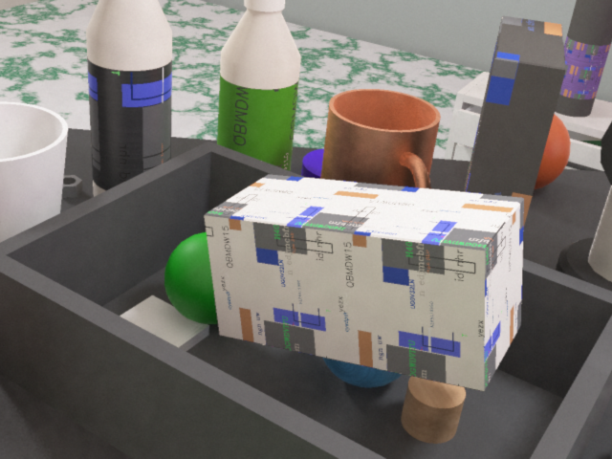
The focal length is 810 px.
The box at (371,274) has a depth from the camera of 37 centimetres.
Of the bottle at (259,85) and the cylinder at (432,409), the camera is farther from the bottle.
The distance separating the nut at (72,186) and the cylinder at (432,409) is roughly 35 centimetres.
Along the camera's viewing axis, the nut at (72,186) is 63 centimetres out.
The z-distance from the camera to pixel (412,415) is 44 centimetres.
Between pixel (371,323) and pixel (258,131), the one more in the foreground is pixel (371,323).
